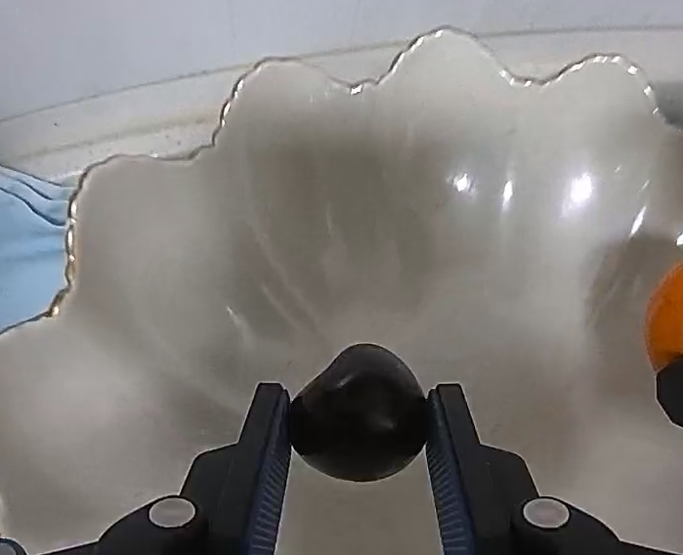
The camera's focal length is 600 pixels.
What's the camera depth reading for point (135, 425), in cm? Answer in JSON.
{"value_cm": 15.7}

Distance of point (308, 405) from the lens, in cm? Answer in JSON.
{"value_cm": 11.6}

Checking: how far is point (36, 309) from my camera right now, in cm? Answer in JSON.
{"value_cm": 19.6}

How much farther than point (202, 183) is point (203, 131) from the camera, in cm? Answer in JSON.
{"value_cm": 2.8}

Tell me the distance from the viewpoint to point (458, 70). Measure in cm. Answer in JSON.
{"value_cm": 19.1}

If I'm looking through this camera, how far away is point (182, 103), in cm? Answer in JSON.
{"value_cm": 19.5}

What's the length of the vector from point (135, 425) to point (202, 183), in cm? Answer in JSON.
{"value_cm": 7.2}

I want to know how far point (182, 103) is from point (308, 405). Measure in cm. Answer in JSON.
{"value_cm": 12.5}

